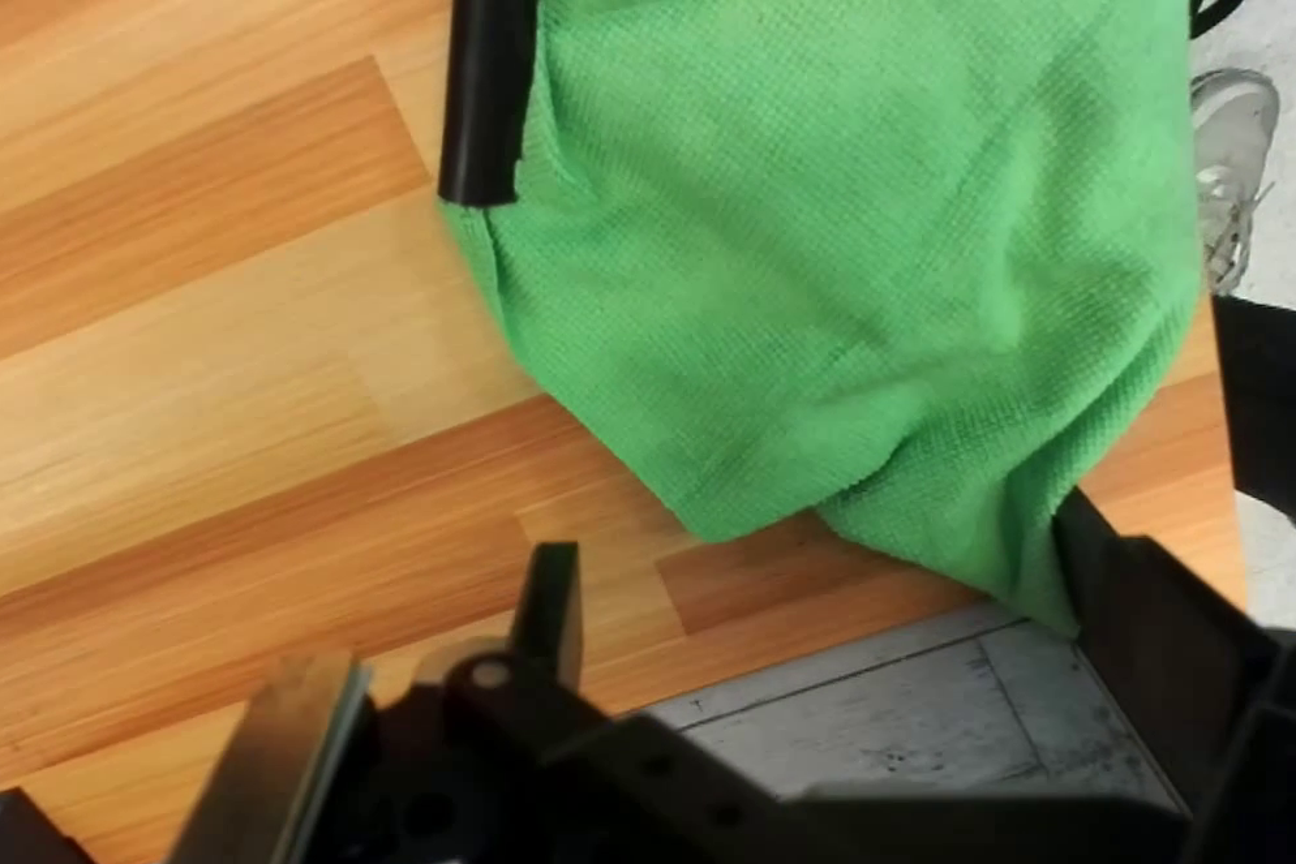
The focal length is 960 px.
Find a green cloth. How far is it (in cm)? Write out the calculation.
Location: (835, 262)
Endpoints: (496, 315), (1189, 315)
Span in pixels = 1189 - 496 = 693 px
Physical span ≈ 15.6 cm
Distance = focal length · physical span / span in pixels = 960 · 15.6 / 693 = 21.6 cm
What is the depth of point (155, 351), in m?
0.249
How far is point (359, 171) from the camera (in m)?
0.228
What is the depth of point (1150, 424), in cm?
23.3
